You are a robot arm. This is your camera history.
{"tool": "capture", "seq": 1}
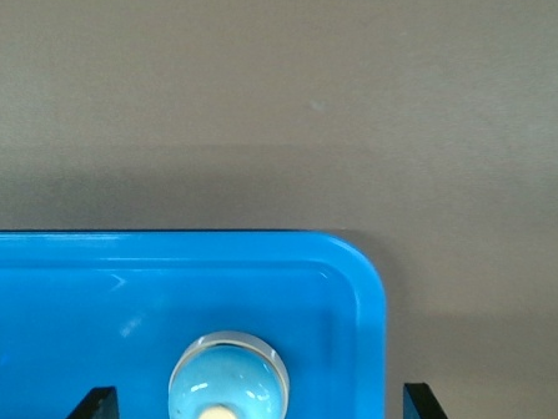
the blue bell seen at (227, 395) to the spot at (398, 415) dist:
0.101 metres.
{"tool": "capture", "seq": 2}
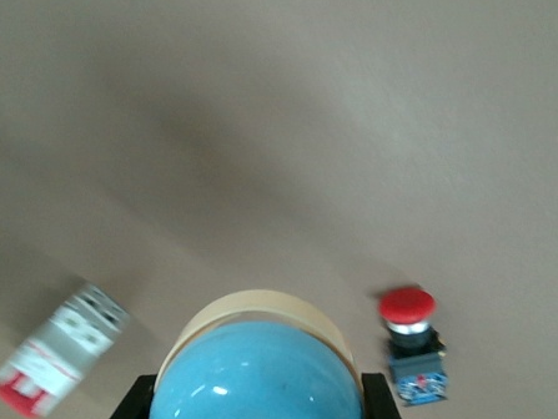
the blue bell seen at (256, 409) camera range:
0.112 metres.
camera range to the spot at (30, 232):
0.347 metres.
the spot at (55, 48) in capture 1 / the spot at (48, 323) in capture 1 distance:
0.148 metres.
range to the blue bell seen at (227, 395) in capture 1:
0.227 metres.
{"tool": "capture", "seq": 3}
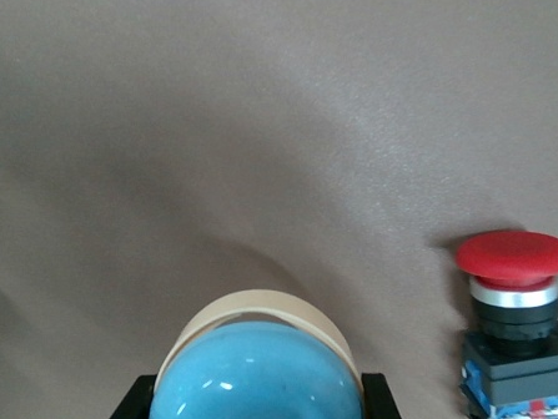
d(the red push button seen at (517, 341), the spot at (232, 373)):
0.102 metres.
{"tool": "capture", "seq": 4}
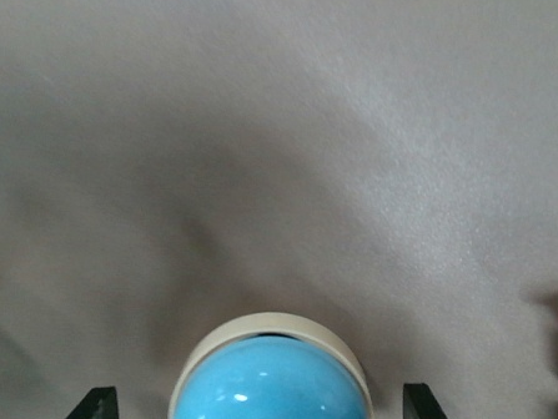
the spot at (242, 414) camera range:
0.119 metres.
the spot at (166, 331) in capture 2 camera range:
0.360 metres.
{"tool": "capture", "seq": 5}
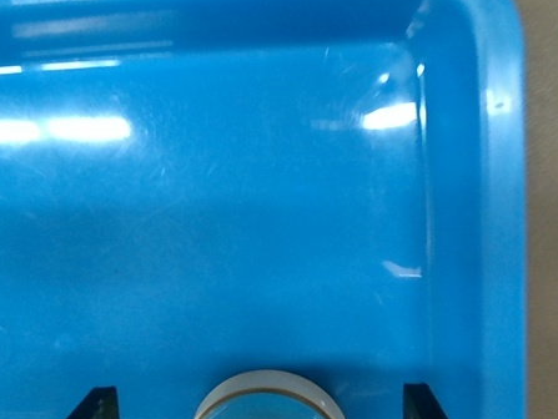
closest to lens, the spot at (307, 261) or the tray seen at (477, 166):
The tray seen at (477, 166).
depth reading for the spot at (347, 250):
0.176 metres.
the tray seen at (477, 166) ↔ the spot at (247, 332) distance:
0.100 metres.
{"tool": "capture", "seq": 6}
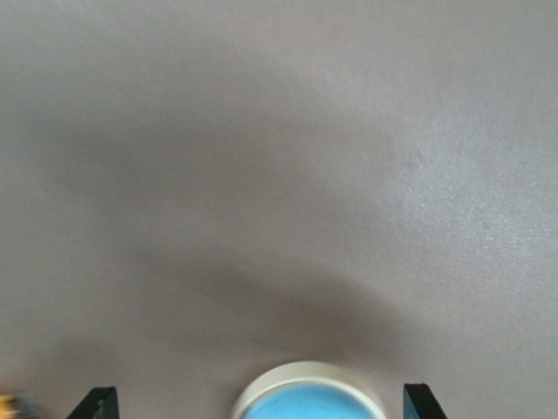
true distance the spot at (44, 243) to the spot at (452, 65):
0.164 metres.
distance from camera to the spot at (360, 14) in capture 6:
0.167 metres.
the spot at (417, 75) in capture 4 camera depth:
0.142 metres.
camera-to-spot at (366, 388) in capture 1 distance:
0.231 metres.
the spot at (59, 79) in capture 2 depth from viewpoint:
0.320 metres.
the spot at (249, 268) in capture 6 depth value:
0.181 metres.
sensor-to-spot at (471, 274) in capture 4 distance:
0.149 metres.
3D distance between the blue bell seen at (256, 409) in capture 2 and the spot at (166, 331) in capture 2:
0.264 metres.
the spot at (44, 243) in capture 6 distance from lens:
0.186 metres.
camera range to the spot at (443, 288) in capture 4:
0.150 metres.
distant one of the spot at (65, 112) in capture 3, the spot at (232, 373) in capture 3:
The spot at (65, 112) in capture 3.
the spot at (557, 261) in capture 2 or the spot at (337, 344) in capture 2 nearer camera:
The spot at (337, 344) in capture 2.
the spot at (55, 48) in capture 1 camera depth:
0.253 metres.
